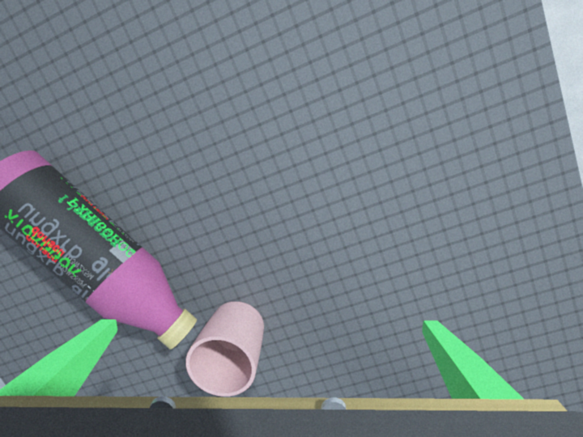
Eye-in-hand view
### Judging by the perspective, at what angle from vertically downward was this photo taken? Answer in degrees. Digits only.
18

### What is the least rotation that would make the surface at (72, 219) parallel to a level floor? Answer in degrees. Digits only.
56

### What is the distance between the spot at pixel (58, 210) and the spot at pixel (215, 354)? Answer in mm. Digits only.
165

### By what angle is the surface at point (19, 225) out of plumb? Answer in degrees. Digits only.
88

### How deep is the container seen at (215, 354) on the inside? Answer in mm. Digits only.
48

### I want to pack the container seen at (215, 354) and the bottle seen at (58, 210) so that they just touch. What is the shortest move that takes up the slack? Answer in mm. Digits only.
8

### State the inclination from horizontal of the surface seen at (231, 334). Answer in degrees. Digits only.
89

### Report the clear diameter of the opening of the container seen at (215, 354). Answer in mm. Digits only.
47

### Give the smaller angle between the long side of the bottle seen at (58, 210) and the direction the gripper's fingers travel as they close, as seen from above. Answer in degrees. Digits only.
45

